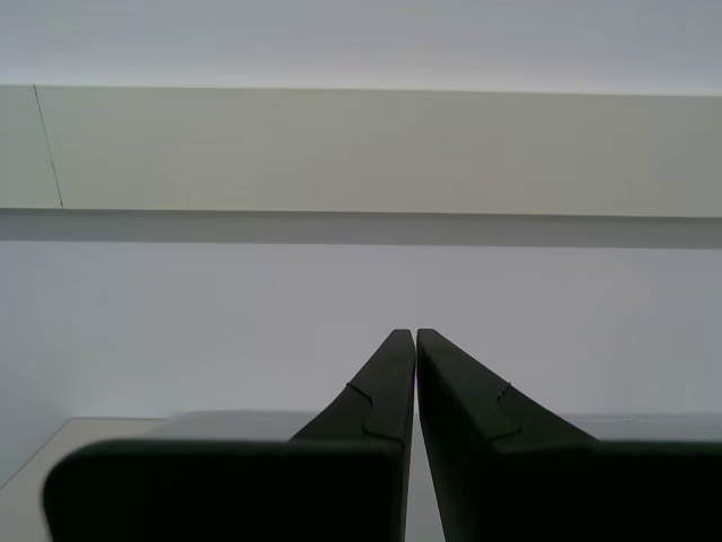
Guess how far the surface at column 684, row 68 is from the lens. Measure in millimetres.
Approx. 428 millimetres

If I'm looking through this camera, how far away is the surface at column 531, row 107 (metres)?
Approx. 0.409 metres

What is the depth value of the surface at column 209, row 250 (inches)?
Approx. 20.2 inches

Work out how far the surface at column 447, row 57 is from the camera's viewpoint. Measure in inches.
Approx. 16.7 inches

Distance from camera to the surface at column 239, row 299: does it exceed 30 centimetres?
Yes

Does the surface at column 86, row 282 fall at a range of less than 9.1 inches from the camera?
No

